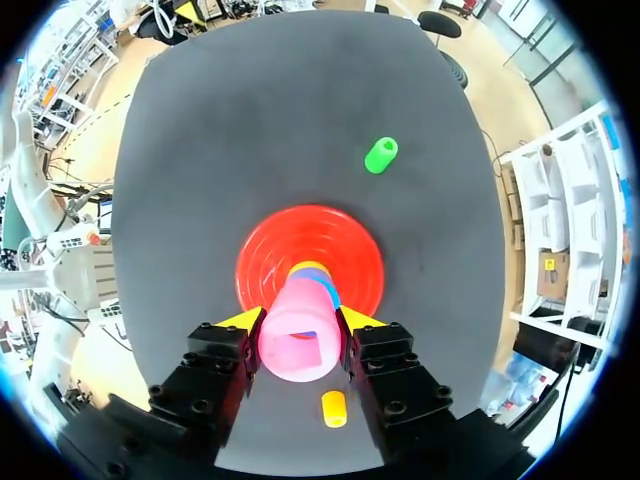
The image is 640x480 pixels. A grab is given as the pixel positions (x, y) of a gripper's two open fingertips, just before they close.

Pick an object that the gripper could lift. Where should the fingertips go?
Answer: [[362, 146], [395, 170]]

